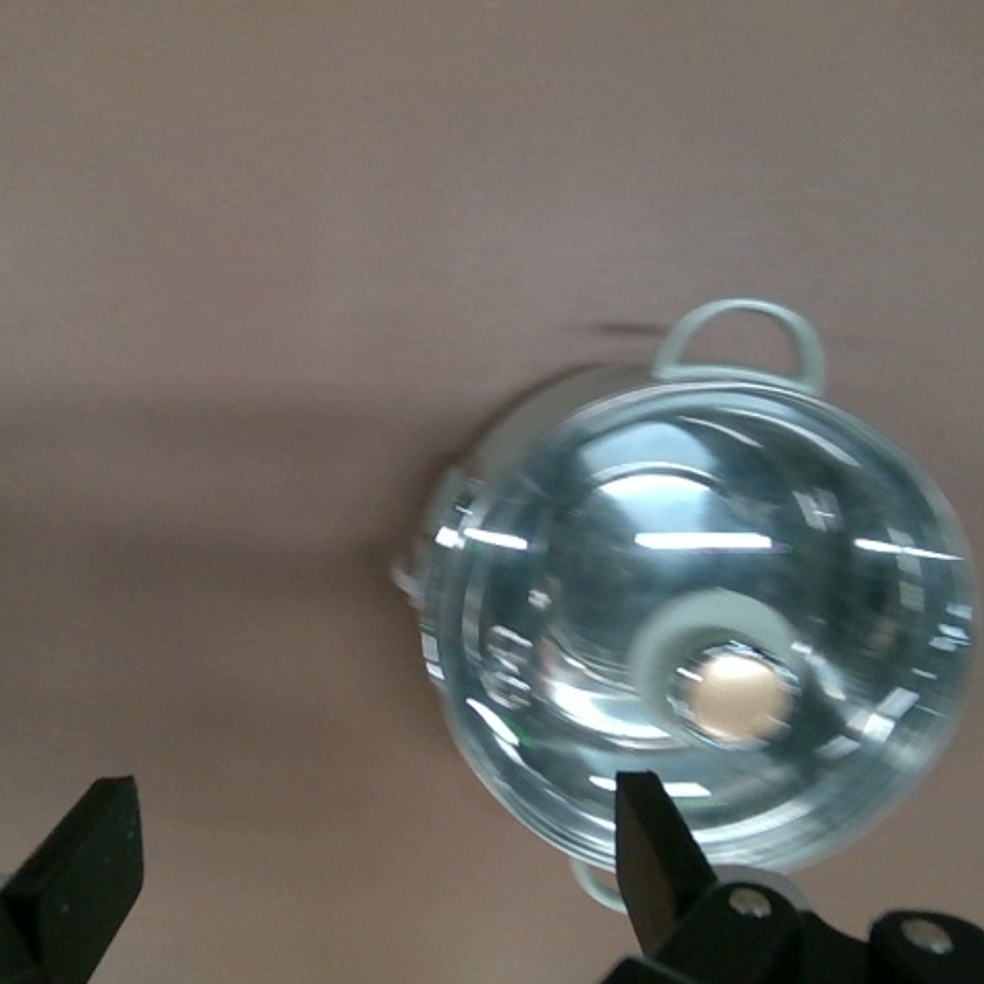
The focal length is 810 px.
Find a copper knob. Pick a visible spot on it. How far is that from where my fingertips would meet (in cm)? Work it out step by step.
Where the fingertips would meet: pixel (378, 787), depth ≈ 16.4 cm
Copper knob: pixel (737, 697), depth ≈ 31.7 cm
Forward = object depth − fingertip depth = 31.7 − 16.4 = 15.3 cm
Right of the fingertips ≈ 13.2 cm
Down from the fingertips ≈ 2.1 cm
Total distance = √(forward² + right² + down²) = √(15.3² + 13.2² + 2.1²) = 20.3 cm
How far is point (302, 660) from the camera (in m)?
0.517
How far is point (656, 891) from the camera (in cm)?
12.1
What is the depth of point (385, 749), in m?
0.528
